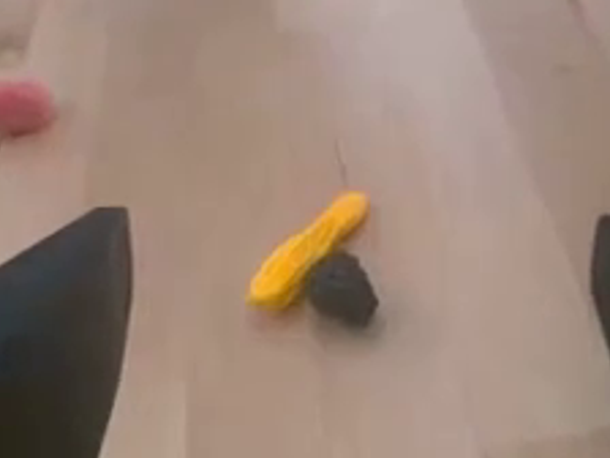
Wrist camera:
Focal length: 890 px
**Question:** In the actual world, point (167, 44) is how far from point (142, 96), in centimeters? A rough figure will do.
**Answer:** 4 centimeters

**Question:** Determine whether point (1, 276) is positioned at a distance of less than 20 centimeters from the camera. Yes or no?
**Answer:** yes

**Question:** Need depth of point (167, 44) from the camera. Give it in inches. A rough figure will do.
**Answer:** 18 inches

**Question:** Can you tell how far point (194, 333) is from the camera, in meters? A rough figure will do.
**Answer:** 0.34 meters

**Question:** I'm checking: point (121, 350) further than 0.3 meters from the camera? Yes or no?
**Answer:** no

